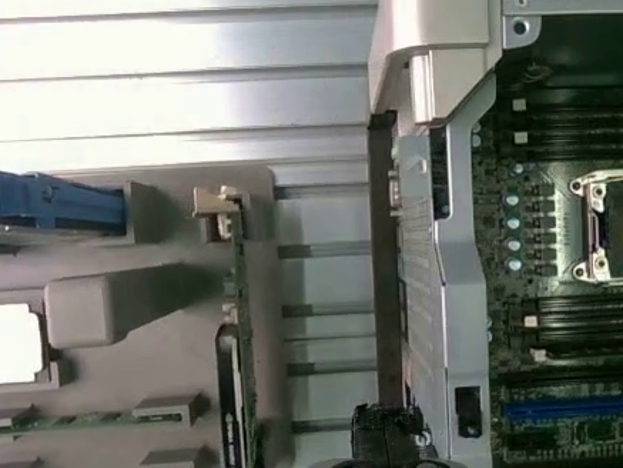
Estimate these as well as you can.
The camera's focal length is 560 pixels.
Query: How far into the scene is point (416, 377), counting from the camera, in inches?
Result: Approximately 11.6 inches.
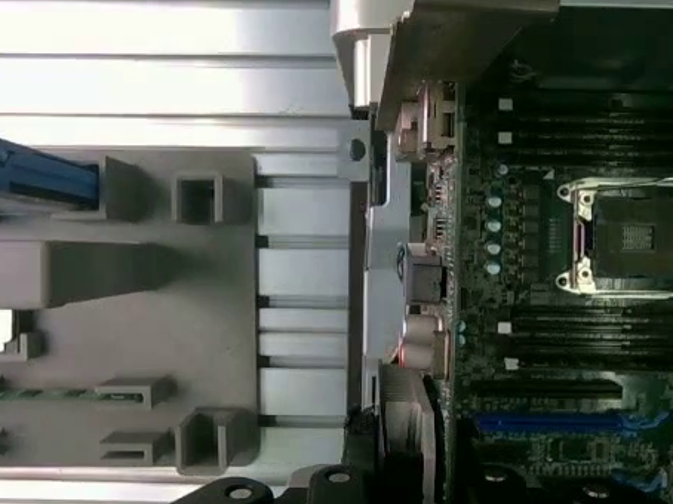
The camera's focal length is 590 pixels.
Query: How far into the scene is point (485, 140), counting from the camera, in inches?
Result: Approximately 14.0 inches.
